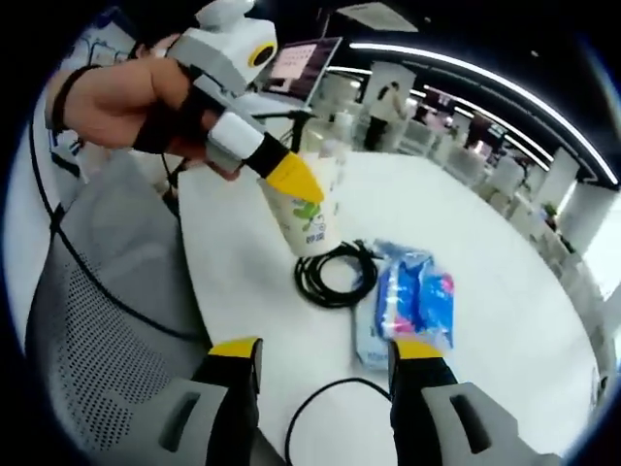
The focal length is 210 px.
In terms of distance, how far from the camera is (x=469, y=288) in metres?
0.310

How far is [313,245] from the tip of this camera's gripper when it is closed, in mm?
78

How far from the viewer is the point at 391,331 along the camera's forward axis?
8.29 inches

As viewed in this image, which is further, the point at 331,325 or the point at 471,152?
the point at 471,152

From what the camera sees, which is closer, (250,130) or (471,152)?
(250,130)

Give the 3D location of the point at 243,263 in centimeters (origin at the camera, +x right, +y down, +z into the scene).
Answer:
(-10.3, 2.9, 26.2)

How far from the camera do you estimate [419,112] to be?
2.433m

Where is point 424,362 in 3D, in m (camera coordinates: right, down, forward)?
(0.045, 0.052, 0.068)

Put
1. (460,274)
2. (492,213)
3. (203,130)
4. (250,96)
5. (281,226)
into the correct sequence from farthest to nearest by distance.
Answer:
1. (492,213)
2. (250,96)
3. (460,274)
4. (281,226)
5. (203,130)

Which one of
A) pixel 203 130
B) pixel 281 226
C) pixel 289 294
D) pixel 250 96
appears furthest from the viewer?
pixel 250 96

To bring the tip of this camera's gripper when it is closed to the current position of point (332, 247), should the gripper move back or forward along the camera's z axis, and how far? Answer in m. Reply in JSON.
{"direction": "forward", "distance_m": 0.064}

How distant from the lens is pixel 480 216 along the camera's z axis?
60.4cm

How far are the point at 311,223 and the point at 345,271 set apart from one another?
0.135 m

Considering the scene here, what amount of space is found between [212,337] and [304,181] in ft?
0.603

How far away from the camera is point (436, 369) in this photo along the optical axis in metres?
0.061

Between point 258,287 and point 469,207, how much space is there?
2.605 ft

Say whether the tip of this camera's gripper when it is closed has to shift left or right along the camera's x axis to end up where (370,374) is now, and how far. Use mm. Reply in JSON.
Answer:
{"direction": "right", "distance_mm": 44}

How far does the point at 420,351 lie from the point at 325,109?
4868mm

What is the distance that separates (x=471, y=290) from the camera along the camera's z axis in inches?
12.12

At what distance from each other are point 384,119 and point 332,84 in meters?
1.977

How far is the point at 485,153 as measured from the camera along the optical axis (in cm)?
206.7

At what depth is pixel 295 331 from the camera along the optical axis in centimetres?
21.1

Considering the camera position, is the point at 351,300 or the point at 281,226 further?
the point at 351,300

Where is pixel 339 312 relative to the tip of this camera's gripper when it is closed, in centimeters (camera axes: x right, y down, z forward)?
(1.2, 3.0, 11.1)

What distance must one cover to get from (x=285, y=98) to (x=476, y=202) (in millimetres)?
894

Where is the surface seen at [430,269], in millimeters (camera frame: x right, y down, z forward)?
(162, 40, 266)

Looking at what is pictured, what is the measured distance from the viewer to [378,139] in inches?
119.25
